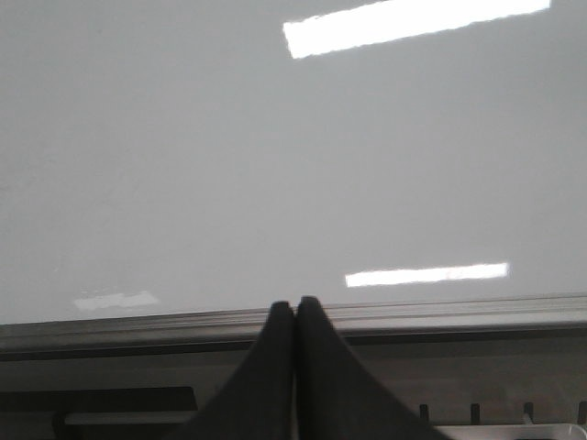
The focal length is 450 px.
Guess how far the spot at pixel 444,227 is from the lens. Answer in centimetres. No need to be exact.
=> 30
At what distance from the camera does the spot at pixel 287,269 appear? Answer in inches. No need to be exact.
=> 12
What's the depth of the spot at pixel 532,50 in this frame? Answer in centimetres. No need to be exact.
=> 31
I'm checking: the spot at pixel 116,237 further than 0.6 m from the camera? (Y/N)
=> N
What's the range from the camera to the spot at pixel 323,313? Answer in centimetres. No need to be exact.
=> 10
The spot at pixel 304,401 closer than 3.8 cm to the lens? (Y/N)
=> N
